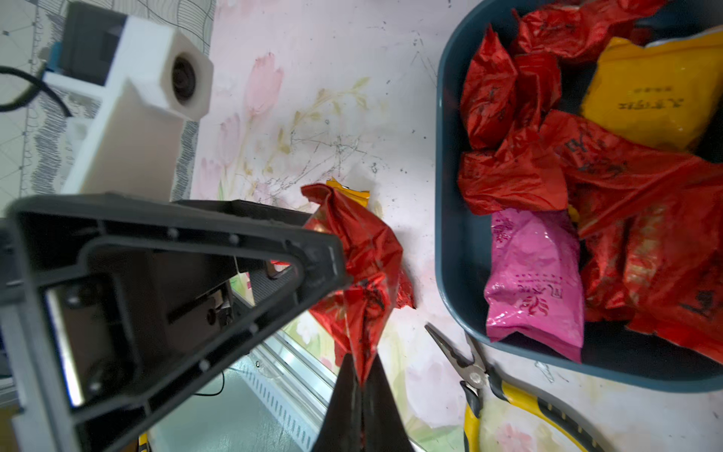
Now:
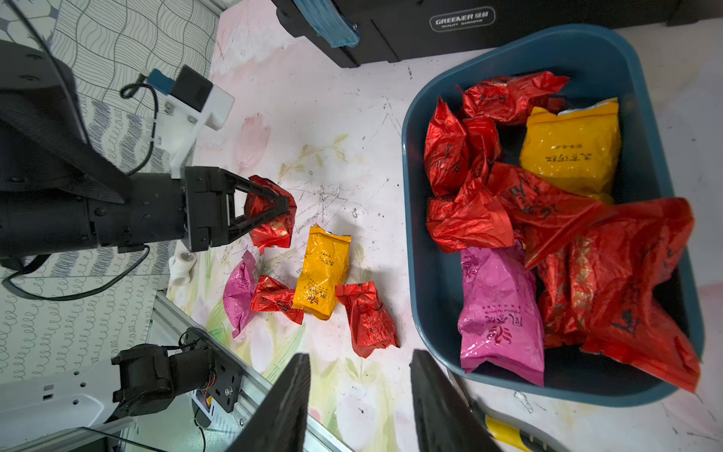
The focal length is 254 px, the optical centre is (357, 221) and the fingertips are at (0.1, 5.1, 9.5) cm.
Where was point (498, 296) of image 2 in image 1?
[536, 265]
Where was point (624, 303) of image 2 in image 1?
[703, 282]
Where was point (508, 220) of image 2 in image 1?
[563, 179]
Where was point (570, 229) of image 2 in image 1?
[649, 191]
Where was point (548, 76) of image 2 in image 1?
out of view
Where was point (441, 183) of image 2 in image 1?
[480, 134]
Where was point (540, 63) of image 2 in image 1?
out of view
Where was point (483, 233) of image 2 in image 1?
[529, 194]
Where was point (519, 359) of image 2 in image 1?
[555, 333]
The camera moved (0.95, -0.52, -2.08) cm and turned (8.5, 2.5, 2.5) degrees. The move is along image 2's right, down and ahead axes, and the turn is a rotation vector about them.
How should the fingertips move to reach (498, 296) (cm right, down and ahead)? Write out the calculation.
Match in image 1: (536, 265)
Lens distortion: small
Without the rotation = (536, 265) rotated by (-8.5, -2.5, -2.5) degrees = (528, 295)
Parallax in x = 528 - 498 = 30 px
Pixels from centre = 528 - 357 = 171 px
Depth = (focal length × move right - pixels from centre × move ahead) / parallax = (254 × 0.95 - 171 × (-2.08)) / 30 = (241.3 - (-355.68)) / 30 = 596.98 / 30 = 19.9 cm
Right of the camera ≈ 11.1 cm
Down from the camera ≈ 5.5 cm
From the fingertips = (right, down, depth) - fingertips = (11.1, 5.5, 19.9) - (0.1, 5.1, 9.5) = (11.0, 0.4, 10.4) cm
Between the fingers? no
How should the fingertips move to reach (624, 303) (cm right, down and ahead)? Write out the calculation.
Match in image 1: (703, 282)
Lens distortion: small
Without the rotation = (703, 282) rotated by (-8.5, -2.5, -2.5) degrees = (690, 304)
Parallax in x = 690 - 624 = 66 px
Pixels from centre = 690 - 357 = 333 px
Depth = (focal length × move right - pixels from centre × move ahead) / parallax = (254 × 0.95 - 333 × (-2.08)) / 66 = (241.3 - (-692.64)) / 66 = 933.94 / 66 = 14.2 cm
Right of the camera ≈ 15.0 cm
Down from the camera ≈ 4.3 cm
From the fingertips = (right, down, depth) - fingertips = (15.0, 4.3, 14.2) - (0.1, 5.1, 9.5) = (14.9, -0.8, 4.7) cm
Between the fingers? no
